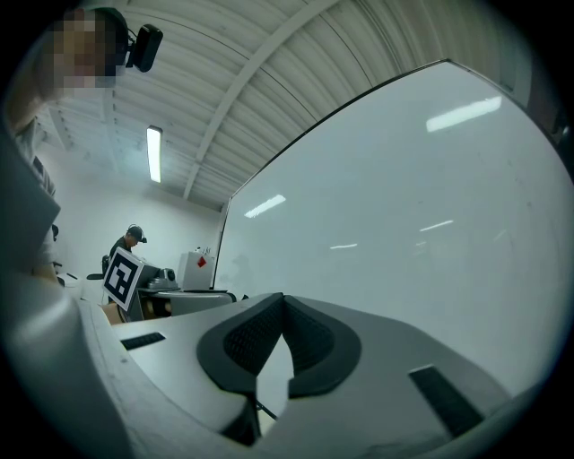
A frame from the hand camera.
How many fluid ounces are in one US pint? 16 fluid ounces
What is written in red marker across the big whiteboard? Nothing is written on the big whiteboard; it is blank apart from reflections of lights.
From the white box at pixel <195, 267>, how far is the spot at pixel <259, 172>? The vector from the white box at pixel <195, 267> to the spot at pixel <259, 172> has a length of 1864 mm.
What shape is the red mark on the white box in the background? A diamond
Let me know the depth of the board at pixel <404, 198>. Seen from the camera, the board at pixel <404, 198> lies at a depth of 165 mm.
Please tell me the depth of the spot at pixel <226, 193> as seen from the camera. By my estimate, the spot at pixel <226, 193> is 2626 mm from the camera.
Say which is more distant from the camera: the white box at pixel <195, 267> or the spot at pixel <259, 172>. Comparing the spot at pixel <259, 172> and the white box at pixel <195, 267>, the more distant object is the white box at pixel <195, 267>.
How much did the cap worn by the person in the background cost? I can't tell what the cap cost from a photo.
